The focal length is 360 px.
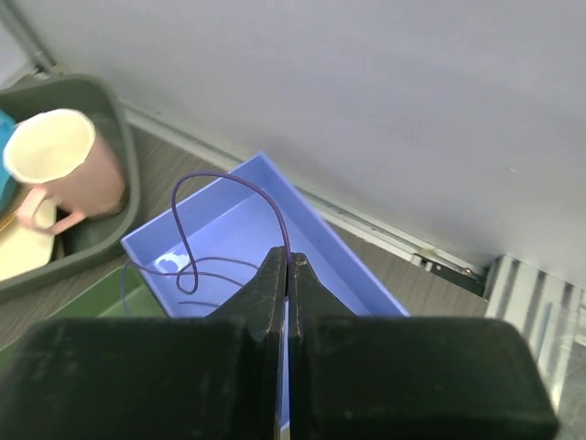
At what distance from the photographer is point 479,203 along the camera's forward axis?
362mm

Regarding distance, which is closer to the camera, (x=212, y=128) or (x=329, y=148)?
(x=329, y=148)

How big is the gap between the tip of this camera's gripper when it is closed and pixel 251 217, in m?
0.28

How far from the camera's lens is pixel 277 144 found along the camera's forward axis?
45.4 centimetres

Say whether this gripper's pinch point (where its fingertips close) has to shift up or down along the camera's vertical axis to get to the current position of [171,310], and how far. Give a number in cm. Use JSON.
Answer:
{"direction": "down", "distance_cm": 6.1}

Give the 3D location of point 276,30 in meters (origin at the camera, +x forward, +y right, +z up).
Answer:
(0.307, -0.015, 0.163)

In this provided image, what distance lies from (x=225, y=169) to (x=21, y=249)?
242mm

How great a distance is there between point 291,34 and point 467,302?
326 mm

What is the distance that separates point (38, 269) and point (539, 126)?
448 mm

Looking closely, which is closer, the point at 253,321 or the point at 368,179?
the point at 253,321

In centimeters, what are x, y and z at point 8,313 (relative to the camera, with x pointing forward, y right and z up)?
(38.1, -30.7, -10.1)

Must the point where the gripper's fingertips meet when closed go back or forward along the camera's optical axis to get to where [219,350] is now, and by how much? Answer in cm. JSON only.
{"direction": "back", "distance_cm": 11.6}

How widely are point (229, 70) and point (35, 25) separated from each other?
345 millimetres

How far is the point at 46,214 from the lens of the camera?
389 mm

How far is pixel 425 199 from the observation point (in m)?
0.40

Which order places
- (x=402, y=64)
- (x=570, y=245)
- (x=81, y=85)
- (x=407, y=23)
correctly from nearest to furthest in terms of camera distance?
(x=407, y=23), (x=402, y=64), (x=570, y=245), (x=81, y=85)

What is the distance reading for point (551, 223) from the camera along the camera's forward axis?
0.34 meters

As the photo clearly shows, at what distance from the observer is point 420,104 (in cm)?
29.7

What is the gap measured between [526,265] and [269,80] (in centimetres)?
35.3

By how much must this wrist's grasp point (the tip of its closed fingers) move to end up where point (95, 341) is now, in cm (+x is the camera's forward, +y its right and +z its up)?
(-11.6, -1.6, 0.7)

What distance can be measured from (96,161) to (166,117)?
218mm

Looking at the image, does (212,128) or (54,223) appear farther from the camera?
(212,128)

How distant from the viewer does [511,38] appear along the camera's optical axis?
0.732ft

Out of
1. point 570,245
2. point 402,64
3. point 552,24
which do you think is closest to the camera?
point 552,24

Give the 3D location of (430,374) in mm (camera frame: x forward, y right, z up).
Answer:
(32, 12, -14)

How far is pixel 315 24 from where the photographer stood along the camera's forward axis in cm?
28.3

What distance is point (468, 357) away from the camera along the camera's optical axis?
1.28 inches
